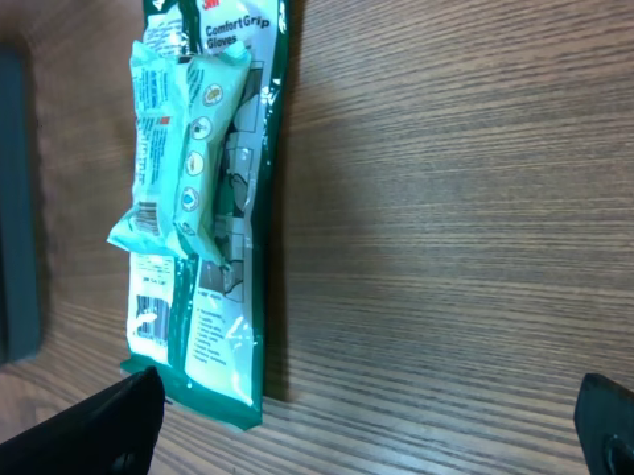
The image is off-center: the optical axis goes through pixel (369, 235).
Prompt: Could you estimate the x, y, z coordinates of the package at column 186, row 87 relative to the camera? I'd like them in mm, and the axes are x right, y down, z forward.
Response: (-99, -81, 231)

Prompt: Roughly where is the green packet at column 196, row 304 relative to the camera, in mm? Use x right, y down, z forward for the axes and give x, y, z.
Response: (-110, 43, 272)

